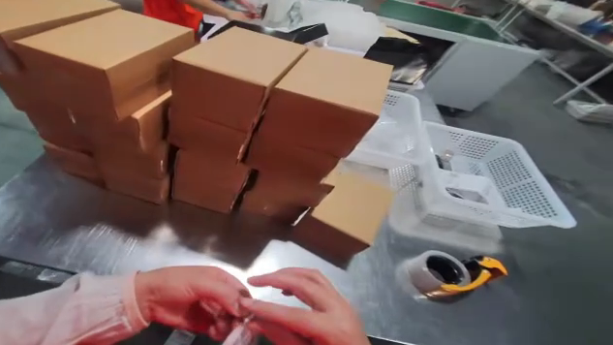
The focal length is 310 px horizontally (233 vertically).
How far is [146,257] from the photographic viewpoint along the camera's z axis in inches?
22.24

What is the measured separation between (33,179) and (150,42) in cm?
53.3

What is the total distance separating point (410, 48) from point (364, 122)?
0.924 metres

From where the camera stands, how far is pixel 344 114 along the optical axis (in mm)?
391

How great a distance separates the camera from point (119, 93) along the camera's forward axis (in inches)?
13.69

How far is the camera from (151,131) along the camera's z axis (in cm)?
46.4

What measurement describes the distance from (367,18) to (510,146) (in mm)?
1203

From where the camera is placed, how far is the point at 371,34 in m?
1.650

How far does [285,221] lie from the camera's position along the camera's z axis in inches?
28.57

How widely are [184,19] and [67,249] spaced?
1287mm

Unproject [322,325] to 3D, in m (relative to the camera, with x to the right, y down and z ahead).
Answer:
(0.010, 0.154, 0.255)

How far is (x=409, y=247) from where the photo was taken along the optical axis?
2.619ft

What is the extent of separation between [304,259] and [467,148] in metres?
0.719

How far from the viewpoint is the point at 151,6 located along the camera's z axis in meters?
1.070

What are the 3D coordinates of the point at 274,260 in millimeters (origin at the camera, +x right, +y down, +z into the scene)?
(-71, 244, 666)

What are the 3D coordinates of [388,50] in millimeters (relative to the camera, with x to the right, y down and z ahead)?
(270, -551, 1083)

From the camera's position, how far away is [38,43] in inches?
11.81
